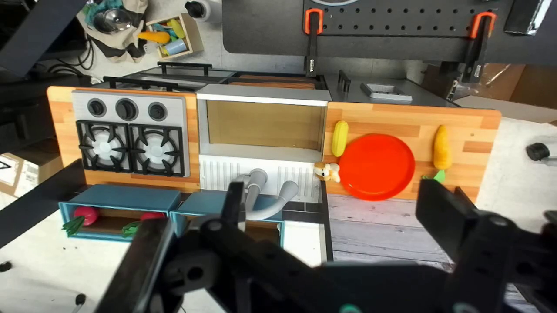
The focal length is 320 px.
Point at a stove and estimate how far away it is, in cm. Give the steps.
Location: (132, 125)
Opposite edges: (77, 129), (187, 137)
Span in pixels = sqrt((187 - 77)^2 + (137 - 129)^2) = 110 px
Actual span: about 30.1 cm
Depth = focal length * actual span / span in pixels = 320 * 30.1 / 110 = 87.6 cm
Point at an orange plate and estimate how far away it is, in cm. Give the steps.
Location: (377, 163)
Opposite edges: (340, 167), (414, 167)
Span in pixels = 414 - 340 = 74 px
Actual span: about 17.5 cm
Depth = focal length * actual span / span in pixels = 320 * 17.5 / 74 = 75.7 cm
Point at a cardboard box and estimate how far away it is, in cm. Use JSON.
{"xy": [31, 163], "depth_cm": 124.5}
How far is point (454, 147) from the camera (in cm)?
75.4
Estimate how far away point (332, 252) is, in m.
0.59
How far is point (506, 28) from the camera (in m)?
0.65
